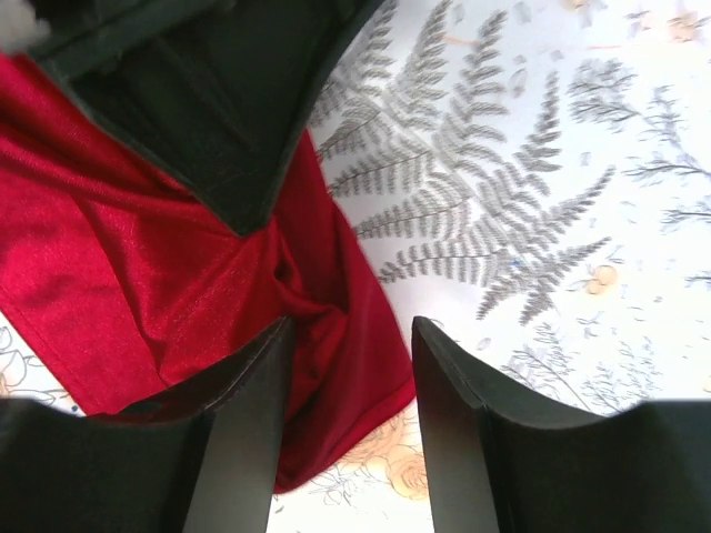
Question: Are the camera and the spot at pixel column 100, row 329 separated by more than 340 mm?
a) No
b) Yes
Answer: a)

Question: Quick one: depth of the spot at pixel column 680, row 192?
a) 120 mm
b) 85 mm
c) 171 mm
d) 59 mm
Answer: c)

Question: In three-dimensional space, how far apart are the spot at pixel column 531, row 97 and the spot at pixel column 394, row 122?
a) 111 mm
b) 11 mm
c) 24 mm
d) 51 mm
Answer: d)

Question: how far is the spot at pixel column 231, row 185 from the spot at pixel column 367, row 429 in real life
a) 73 mm
b) 200 mm
c) 102 mm
d) 143 mm
Answer: c)

Question: Is the spot at pixel column 231, row 185 or is the spot at pixel column 531, row 97 the farther one from the camera?
a) the spot at pixel column 531, row 97
b) the spot at pixel column 231, row 185
Answer: a)

